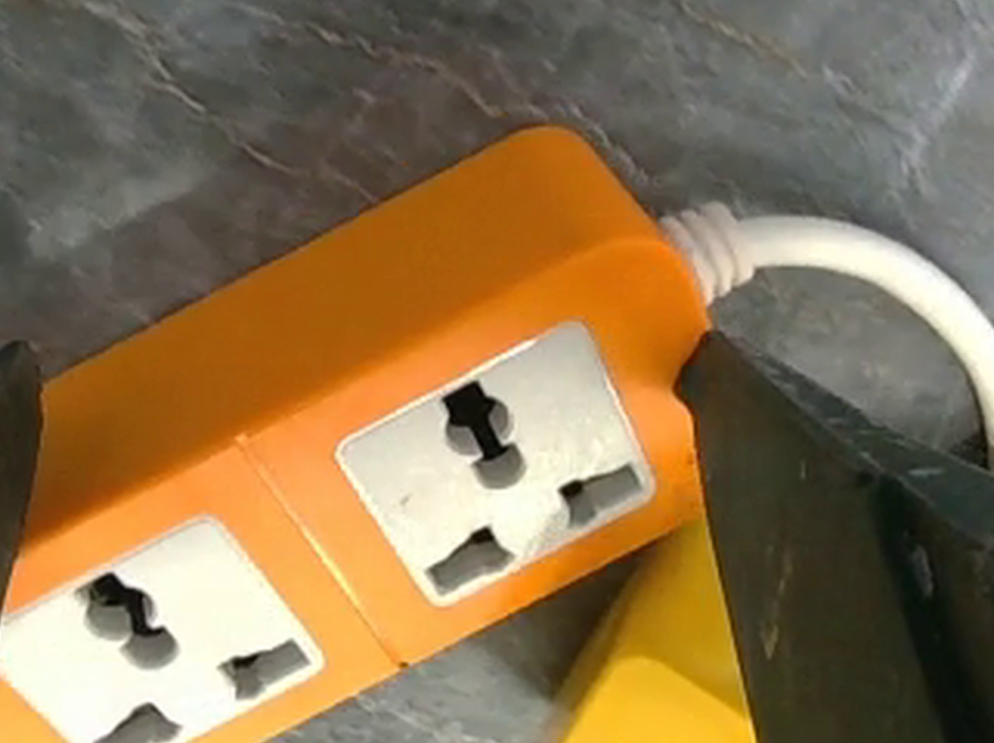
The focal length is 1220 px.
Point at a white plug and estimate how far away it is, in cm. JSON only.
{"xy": [178, 636], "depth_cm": 14.8}
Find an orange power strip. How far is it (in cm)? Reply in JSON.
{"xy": [397, 434], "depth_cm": 13.9}
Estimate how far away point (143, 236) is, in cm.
16.0
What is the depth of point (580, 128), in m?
0.168
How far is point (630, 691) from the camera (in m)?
0.151
